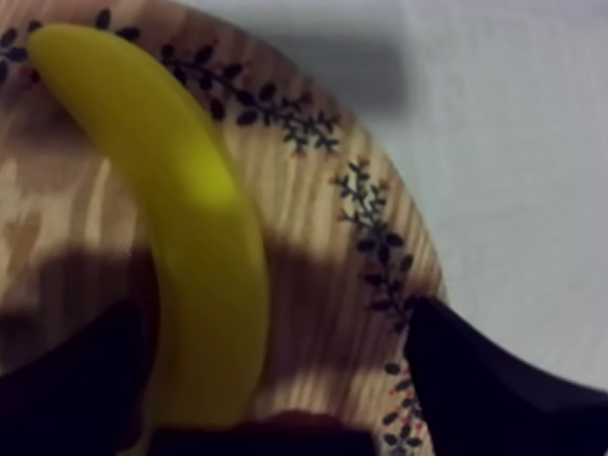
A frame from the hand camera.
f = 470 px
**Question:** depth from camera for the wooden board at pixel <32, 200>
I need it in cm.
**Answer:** approximately 13.3 centimetres

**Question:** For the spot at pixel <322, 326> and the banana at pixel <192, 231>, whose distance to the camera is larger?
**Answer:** the spot at pixel <322, 326>

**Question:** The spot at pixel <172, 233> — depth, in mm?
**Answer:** approximately 121 millimetres

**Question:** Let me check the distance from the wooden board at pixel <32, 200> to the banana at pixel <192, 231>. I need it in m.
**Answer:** approximately 0.060 metres

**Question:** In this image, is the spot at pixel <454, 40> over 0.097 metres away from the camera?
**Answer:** yes

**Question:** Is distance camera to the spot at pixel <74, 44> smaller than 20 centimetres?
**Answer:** yes

